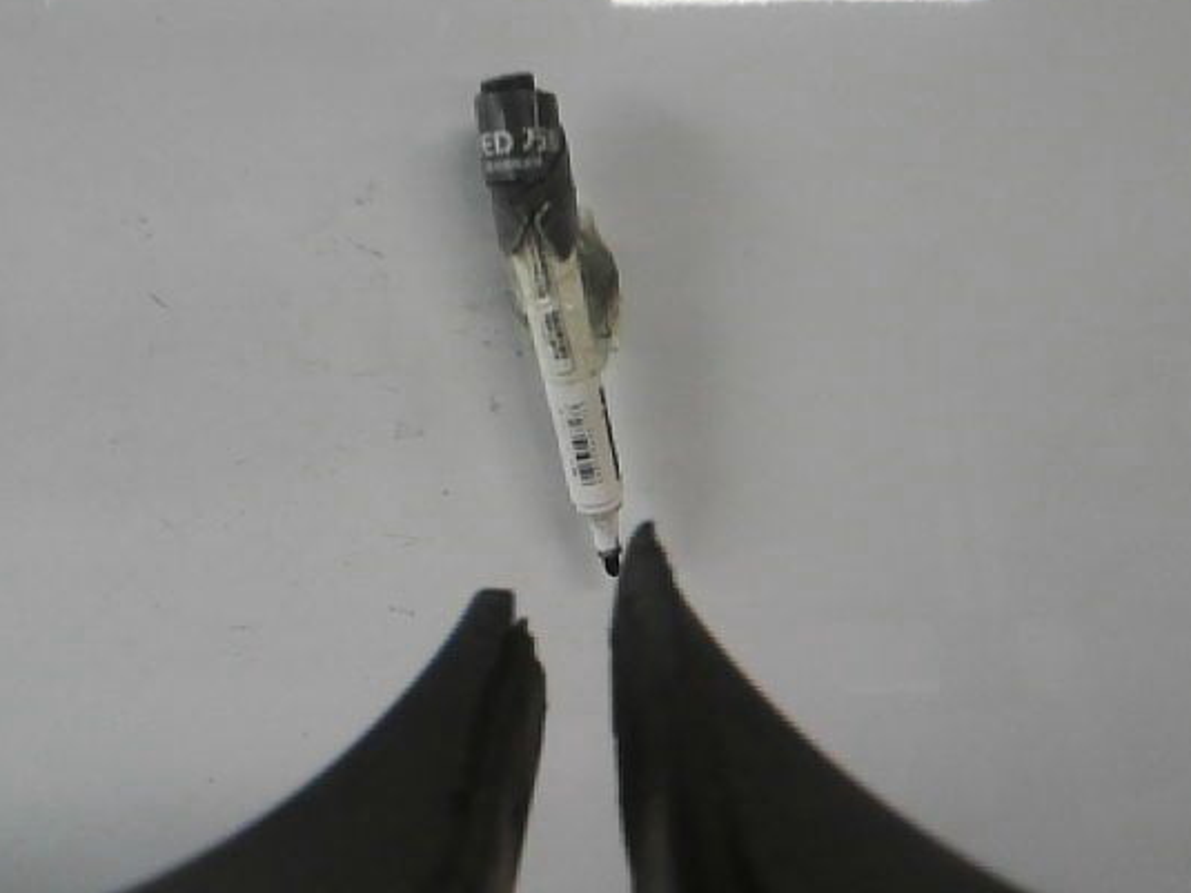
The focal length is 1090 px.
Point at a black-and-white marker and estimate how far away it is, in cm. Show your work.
Position in the image: (566, 332)
Edge pixels: (508, 73), (622, 494)
Size in the image = √((622 − 508)² + (494 − 73)²) = 436 px
Real size ≈ 11.0 cm
Distance = focal length × real size ÷ size in the image = 1090 × 11.0 ÷ 436 = 27.5 cm
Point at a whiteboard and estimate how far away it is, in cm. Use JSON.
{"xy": [985, 375], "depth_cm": 30.5}
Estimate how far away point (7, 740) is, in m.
0.332
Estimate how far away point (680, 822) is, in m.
0.092
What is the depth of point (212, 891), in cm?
6.4
